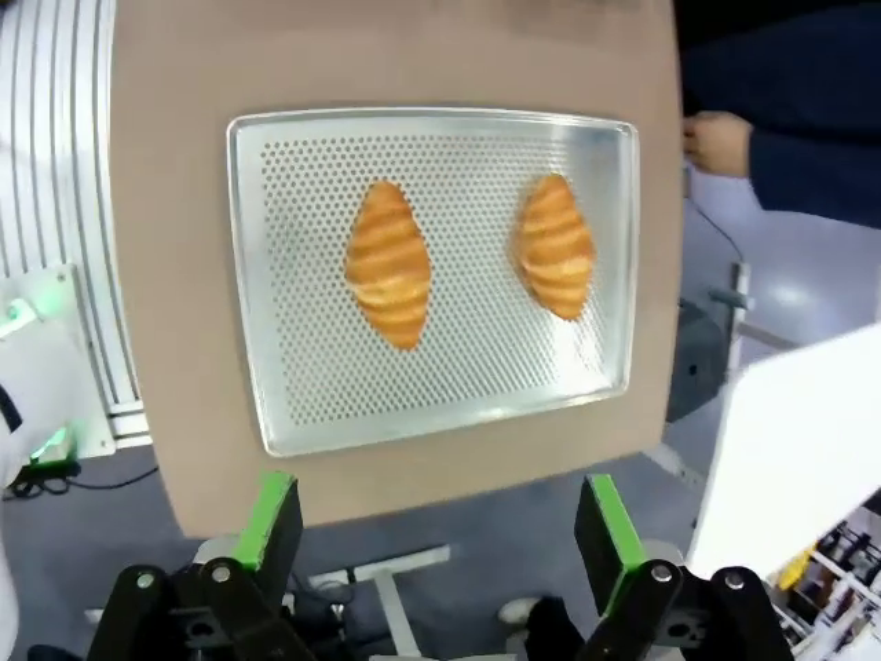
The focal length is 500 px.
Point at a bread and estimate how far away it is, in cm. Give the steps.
Location: (388, 262)
Opposite edges: (388, 182), (388, 342)
Size in the image = 342 - 182 = 160 px
Physical size ≈ 13.9 cm
Distance from the camera = focal length · physical size / size in the image = 500 · 13.9 / 160 = 43.4 cm
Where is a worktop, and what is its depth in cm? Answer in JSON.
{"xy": [386, 55], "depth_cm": 39.3}
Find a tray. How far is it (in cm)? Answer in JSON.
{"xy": [454, 401], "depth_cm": 50.5}
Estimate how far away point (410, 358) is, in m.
0.478
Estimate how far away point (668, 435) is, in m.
1.885
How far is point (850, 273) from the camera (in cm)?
213.9
